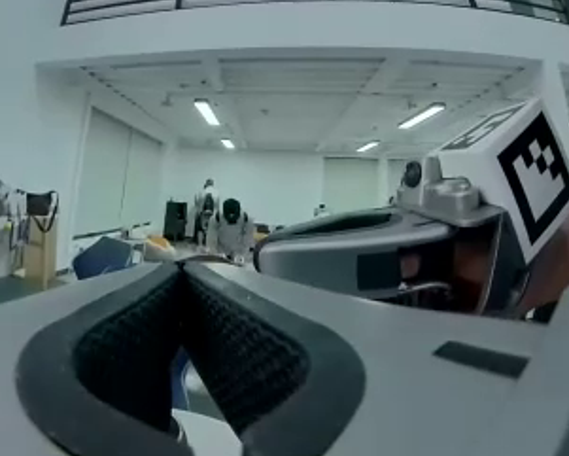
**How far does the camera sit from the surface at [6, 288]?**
211 cm

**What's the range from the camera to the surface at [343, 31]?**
233 cm

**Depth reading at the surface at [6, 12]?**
142 cm

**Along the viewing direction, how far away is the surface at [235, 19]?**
223 cm

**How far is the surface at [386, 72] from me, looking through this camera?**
331 cm

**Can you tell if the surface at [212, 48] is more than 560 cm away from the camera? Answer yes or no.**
no

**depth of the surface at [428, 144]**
739 cm

